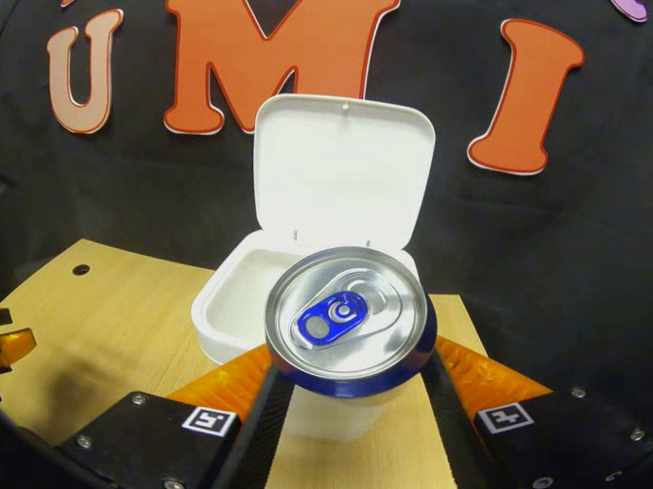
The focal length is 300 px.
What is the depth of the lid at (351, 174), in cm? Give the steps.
Physical size ~ 18.9 cm
Endpoints: (254, 164), (425, 182)
Size in pixels = sqrt((425 - 254)**2 + (182 - 164)**2) = 172 px
Distance = focal length * physical size / size in pixels = 300 * 18.9 / 172 = 33.0 cm
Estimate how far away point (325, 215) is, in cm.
34.9
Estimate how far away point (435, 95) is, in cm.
40.3
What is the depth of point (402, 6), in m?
0.323
